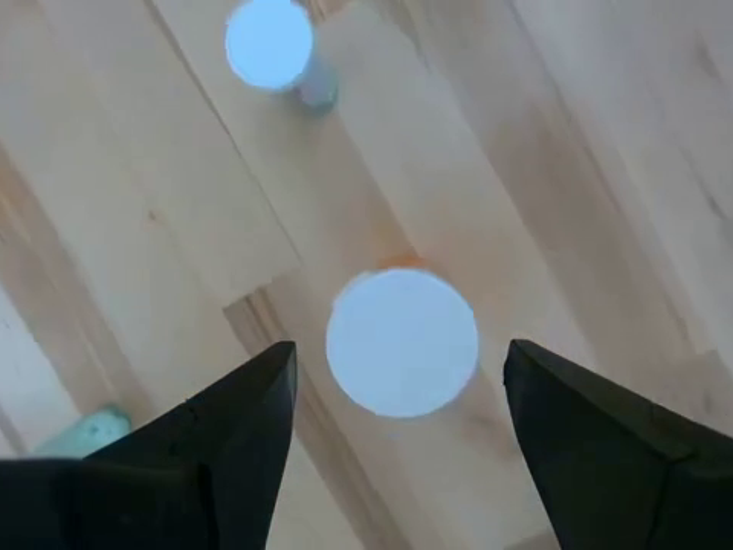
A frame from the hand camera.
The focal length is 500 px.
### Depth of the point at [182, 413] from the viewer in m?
About 0.070 m

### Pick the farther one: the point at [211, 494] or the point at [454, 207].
The point at [454, 207]

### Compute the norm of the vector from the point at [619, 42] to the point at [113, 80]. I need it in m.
About 0.205 m

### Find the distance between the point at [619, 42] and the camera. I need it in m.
About 0.187 m

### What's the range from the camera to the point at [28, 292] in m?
About 0.228 m

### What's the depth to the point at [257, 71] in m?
About 0.141 m

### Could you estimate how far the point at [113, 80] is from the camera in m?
About 0.209 m

